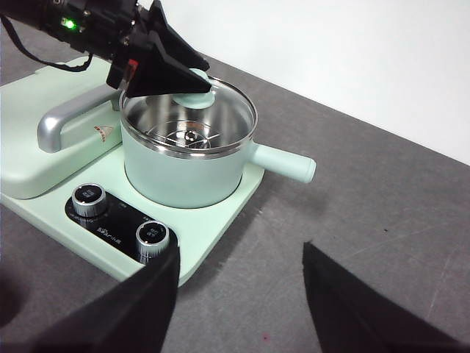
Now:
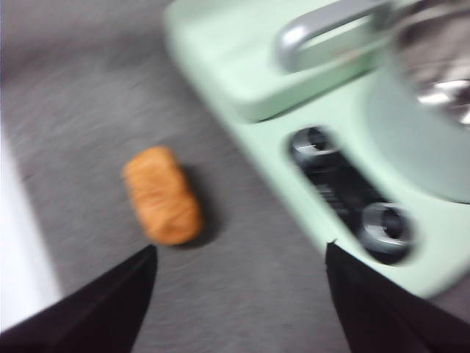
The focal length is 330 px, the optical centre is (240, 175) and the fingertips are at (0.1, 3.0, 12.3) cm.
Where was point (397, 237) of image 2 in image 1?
[160, 239]
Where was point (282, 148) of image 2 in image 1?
[66, 210]
